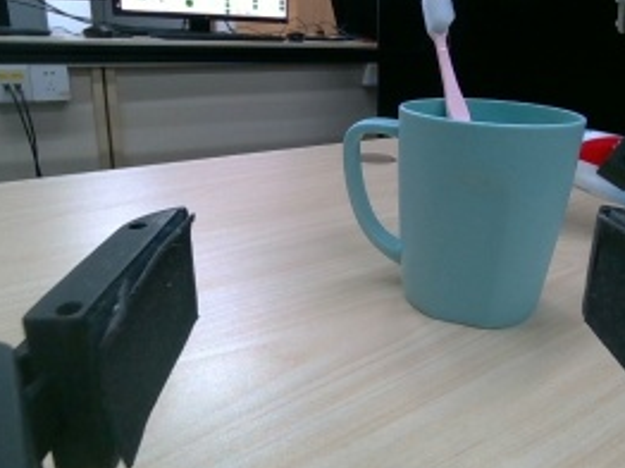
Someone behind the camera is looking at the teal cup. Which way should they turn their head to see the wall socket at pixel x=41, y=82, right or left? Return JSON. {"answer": "left"}
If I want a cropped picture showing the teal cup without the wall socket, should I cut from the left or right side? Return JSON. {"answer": "left"}
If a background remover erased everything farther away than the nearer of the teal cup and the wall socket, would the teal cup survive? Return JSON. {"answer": "yes"}
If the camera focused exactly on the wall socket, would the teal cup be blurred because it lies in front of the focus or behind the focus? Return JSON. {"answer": "in front of the focus"}
